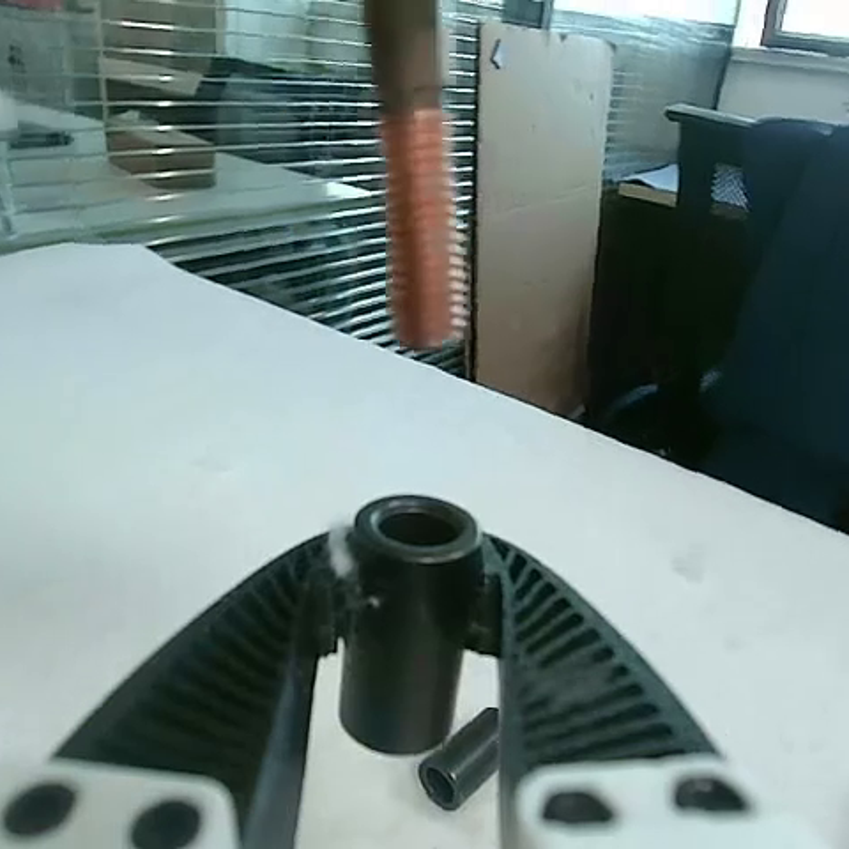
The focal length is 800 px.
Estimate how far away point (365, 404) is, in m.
0.524
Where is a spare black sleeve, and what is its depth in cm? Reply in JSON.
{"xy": [458, 775], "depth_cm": 25.0}
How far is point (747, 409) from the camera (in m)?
0.495
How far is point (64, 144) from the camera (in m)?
0.787
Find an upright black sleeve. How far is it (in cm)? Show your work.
Pixel: (411, 619)
Opposite edges: (408, 496), (408, 754)
Apparent size = 754 - 496 = 258 px
Real size ~ 4.0 cm
Distance from the camera = focal length * real size / apparent size = 800 * 4.0 / 258 = 12.4 cm
